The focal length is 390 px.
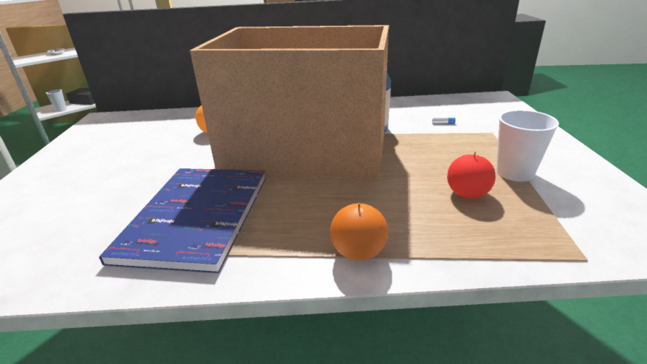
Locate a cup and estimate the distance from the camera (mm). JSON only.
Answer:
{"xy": [523, 143], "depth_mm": 604}

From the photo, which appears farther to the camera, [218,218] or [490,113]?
[490,113]

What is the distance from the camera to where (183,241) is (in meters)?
0.524

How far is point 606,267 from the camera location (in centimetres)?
47.6

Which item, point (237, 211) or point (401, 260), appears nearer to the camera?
point (401, 260)

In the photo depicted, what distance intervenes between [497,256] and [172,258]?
41.5 cm

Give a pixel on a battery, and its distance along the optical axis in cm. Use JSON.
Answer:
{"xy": [443, 120], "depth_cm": 86.4}

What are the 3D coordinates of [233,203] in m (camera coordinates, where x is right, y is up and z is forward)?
(-0.139, -0.033, 0.599)

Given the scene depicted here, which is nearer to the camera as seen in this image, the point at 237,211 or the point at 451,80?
the point at 237,211

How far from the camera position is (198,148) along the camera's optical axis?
817mm

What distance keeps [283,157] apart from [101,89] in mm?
696

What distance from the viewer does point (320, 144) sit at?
2.130 ft

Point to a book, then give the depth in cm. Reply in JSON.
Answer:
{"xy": [188, 222], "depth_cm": 56.2}

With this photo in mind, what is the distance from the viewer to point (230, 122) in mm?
657

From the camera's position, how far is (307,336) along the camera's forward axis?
1.115m

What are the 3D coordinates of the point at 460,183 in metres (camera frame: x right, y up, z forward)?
(0.206, -0.003, 0.583)

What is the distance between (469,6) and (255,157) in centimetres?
70.5

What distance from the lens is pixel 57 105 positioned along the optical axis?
1998 millimetres

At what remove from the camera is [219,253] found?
501mm

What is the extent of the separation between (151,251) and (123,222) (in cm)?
12.6
